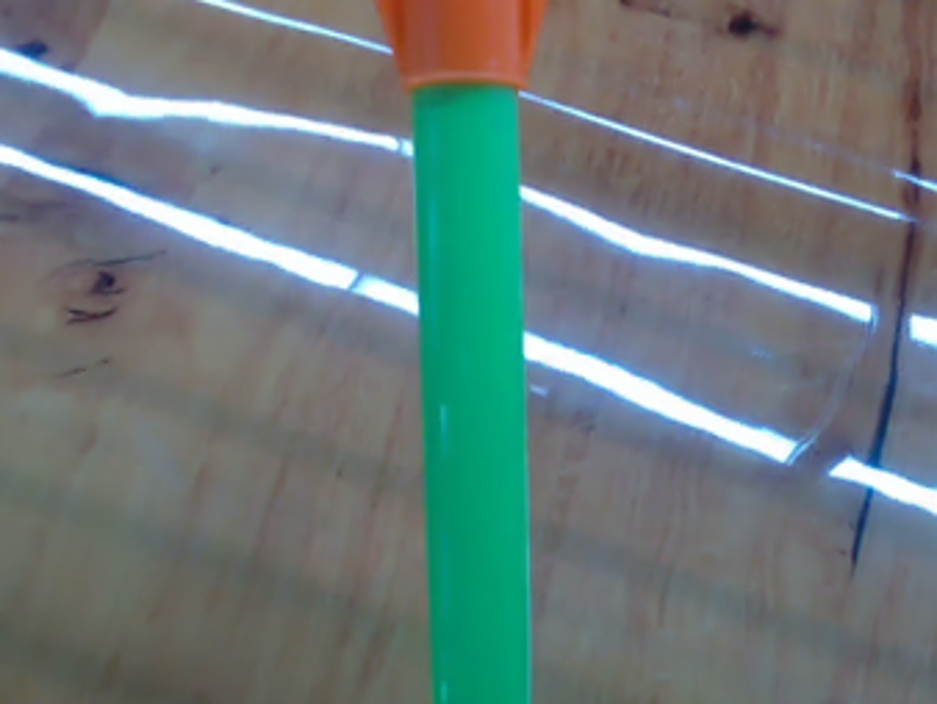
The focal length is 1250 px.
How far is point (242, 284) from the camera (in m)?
0.372
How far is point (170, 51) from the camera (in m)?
0.404
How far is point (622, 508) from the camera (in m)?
0.354
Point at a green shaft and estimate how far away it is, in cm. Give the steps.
Location: (469, 120)
Edge pixels: (427, 482), (524, 479)
Apparent span = √((524 - 427)² + (482 - 479)²) = 97 px
True span ≈ 1.1 cm
Depth = focal length × true span / apparent span = 1250 × 1.1 / 97 = 14.2 cm
